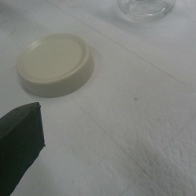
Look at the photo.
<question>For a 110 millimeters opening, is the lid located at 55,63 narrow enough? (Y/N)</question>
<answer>Y</answer>
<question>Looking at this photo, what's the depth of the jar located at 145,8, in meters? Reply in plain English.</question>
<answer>The distance between the lens and the jar located at 145,8 is 0.270 meters.</answer>
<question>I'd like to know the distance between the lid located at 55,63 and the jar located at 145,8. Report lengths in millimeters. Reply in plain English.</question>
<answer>The straight-line distance between the lid located at 55,63 and the jar located at 145,8 is 170 millimeters.</answer>
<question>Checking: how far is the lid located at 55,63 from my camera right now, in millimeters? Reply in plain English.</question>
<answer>The lid located at 55,63 appears at a camera distance of 188 millimeters.</answer>
